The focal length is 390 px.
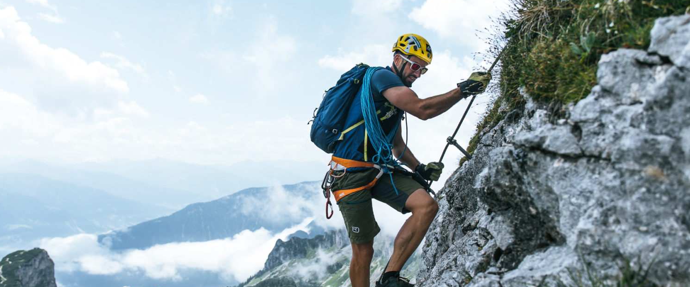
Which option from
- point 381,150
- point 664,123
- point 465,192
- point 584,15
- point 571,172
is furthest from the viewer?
point 465,192

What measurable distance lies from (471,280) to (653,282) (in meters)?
2.22

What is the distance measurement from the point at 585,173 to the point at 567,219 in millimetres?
539

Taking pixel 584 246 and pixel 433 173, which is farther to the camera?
pixel 433 173

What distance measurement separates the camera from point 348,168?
22.5ft

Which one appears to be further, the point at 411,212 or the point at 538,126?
the point at 411,212

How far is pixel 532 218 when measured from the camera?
512 cm

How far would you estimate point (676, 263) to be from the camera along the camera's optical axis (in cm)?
333

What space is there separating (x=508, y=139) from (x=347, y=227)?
3128 millimetres

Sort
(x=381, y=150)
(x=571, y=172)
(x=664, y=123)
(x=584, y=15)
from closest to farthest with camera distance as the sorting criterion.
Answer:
(x=664, y=123), (x=571, y=172), (x=584, y=15), (x=381, y=150)

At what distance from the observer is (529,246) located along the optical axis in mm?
5012

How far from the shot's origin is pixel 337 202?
7.14 m

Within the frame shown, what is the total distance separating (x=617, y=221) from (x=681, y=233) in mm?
473

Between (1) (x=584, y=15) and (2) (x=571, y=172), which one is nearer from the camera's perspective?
(2) (x=571, y=172)

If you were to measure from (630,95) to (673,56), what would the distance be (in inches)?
18.6

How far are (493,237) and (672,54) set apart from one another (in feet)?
10.2

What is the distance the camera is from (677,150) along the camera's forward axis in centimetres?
340

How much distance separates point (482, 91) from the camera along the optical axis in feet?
19.7

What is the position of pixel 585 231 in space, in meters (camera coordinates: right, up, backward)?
(2.42, -0.88, -3.94)

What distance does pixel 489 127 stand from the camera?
9185mm

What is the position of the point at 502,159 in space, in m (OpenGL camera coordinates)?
(2.11, -0.21, -5.22)

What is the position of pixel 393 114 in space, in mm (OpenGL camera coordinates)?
(872, 513, -6913)

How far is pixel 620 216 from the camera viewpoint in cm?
370
